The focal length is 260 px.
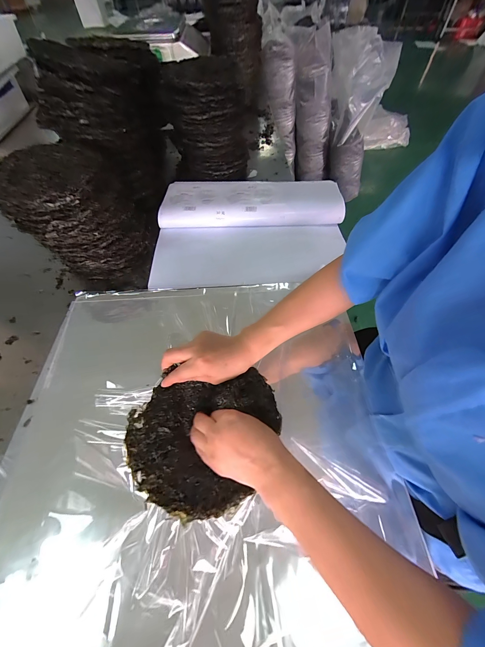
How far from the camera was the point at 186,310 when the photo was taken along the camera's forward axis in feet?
1.732

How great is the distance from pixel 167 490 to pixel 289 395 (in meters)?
0.336

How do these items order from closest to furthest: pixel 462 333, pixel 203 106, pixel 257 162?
pixel 462 333, pixel 203 106, pixel 257 162

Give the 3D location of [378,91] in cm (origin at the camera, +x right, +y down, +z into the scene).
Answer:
(79.0, -134.8, 137.5)

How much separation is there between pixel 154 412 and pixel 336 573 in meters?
0.255

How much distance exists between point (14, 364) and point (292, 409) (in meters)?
0.546

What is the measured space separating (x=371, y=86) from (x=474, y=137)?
70.27 inches

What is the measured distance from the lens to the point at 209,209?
663mm

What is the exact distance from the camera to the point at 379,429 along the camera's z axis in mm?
359

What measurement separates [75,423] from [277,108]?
6.179ft

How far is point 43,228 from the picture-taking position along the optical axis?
1.463 feet

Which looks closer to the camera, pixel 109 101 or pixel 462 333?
pixel 462 333

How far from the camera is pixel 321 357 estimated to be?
0.564m

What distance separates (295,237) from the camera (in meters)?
0.670

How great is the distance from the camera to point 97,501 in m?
0.378

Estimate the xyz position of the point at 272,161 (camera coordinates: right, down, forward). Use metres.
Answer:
(0.110, -0.599, 0.903)

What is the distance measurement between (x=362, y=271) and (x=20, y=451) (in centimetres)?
55.8

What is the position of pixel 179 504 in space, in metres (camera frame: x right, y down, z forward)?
(-0.071, 0.205, 0.314)

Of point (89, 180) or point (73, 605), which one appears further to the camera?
point (89, 180)

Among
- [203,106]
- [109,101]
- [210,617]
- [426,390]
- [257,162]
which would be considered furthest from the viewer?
[257,162]

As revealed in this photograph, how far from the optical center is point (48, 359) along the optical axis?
1.594 ft

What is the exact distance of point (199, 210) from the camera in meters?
0.664

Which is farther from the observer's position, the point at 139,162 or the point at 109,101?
the point at 139,162
